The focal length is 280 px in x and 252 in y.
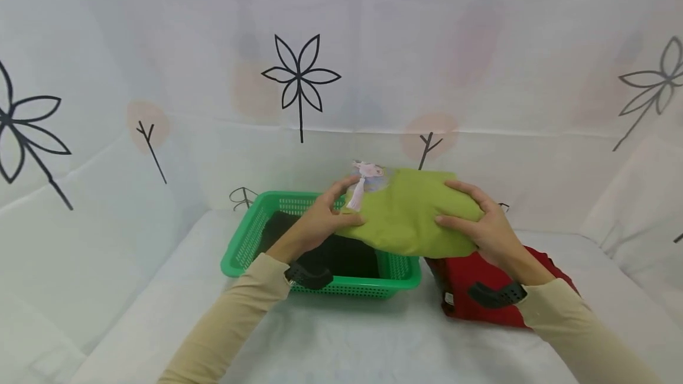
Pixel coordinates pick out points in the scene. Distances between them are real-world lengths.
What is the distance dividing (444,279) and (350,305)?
18.9 centimetres

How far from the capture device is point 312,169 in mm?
630

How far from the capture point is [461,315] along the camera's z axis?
494 mm

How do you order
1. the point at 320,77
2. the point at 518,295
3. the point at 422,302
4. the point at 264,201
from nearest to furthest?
the point at 518,295 < the point at 320,77 < the point at 422,302 < the point at 264,201

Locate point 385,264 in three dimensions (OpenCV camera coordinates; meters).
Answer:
(0.096, 0.175, 0.607)

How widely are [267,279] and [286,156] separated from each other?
333 mm

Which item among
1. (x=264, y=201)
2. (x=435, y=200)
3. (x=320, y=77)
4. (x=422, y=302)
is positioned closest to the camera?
(x=435, y=200)

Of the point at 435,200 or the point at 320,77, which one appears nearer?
the point at 435,200

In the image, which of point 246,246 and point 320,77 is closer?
point 320,77

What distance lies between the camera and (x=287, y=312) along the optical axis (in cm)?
51.7

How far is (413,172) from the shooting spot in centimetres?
49.0

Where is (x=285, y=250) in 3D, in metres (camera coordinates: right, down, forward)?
(-0.077, 0.088, 0.382)

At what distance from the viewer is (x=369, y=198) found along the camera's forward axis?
1.495ft

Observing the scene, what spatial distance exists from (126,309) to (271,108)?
1.632ft

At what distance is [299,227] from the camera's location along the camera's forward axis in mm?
393

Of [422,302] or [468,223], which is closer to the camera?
[468,223]

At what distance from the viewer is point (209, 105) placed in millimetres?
550

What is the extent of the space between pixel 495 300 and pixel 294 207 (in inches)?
18.62

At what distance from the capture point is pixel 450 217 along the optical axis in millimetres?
409

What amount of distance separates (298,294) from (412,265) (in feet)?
0.761

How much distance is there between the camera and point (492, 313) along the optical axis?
493 mm

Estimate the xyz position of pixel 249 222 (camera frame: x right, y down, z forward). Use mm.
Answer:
(-192, 72, 577)

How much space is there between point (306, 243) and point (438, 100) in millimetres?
361
